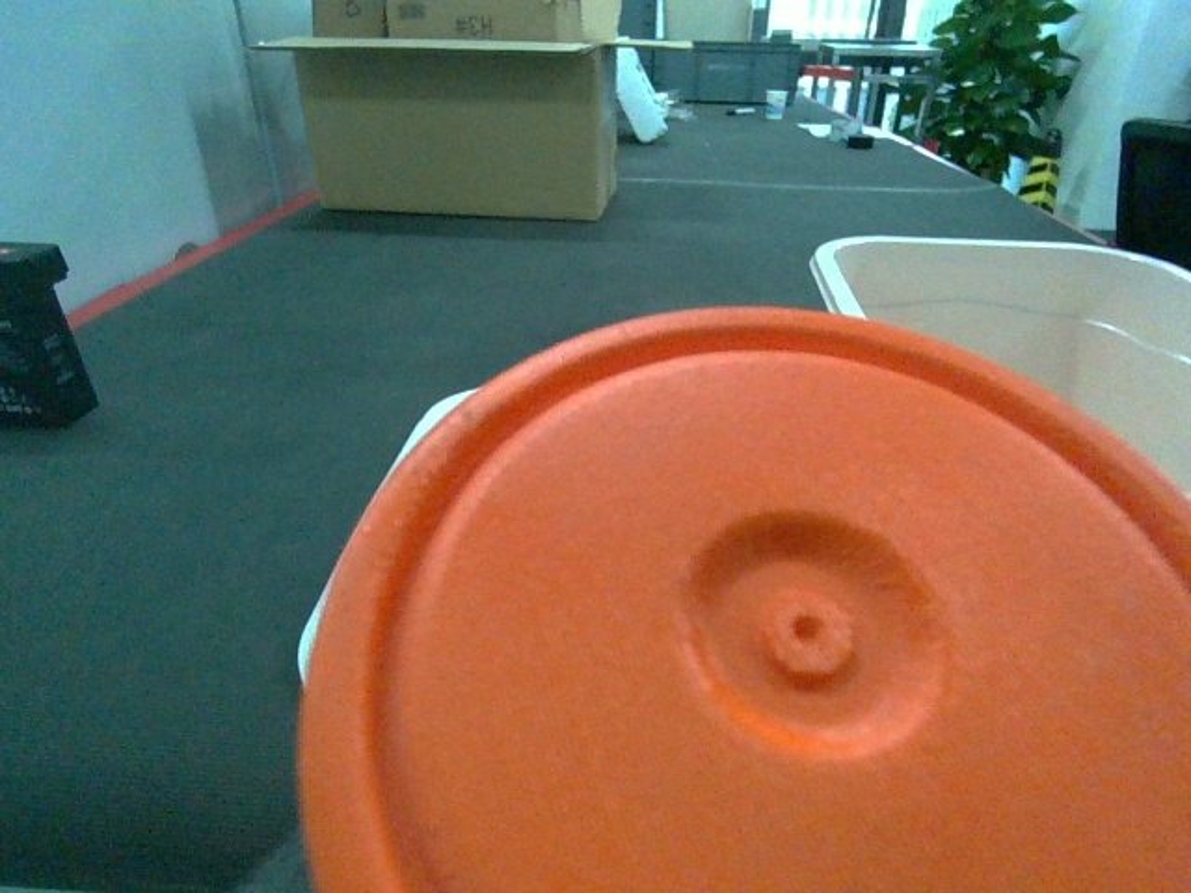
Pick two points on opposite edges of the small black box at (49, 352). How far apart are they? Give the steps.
Physical span ≈ 14.2 cm
Endpoints: (49, 244), (49, 428)
Span in the image = 428 − 244 = 184 px
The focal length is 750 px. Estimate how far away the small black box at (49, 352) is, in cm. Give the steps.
Depth = focal length × physical span / span in the image = 750 × 14.2 / 184 = 57.9 cm
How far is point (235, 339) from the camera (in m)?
0.757
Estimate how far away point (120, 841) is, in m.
0.314
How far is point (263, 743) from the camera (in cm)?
35.0
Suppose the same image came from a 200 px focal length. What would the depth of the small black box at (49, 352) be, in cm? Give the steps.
Depth = focal length × physical span / span in the image = 200 × 14.2 / 184 = 15.4 cm
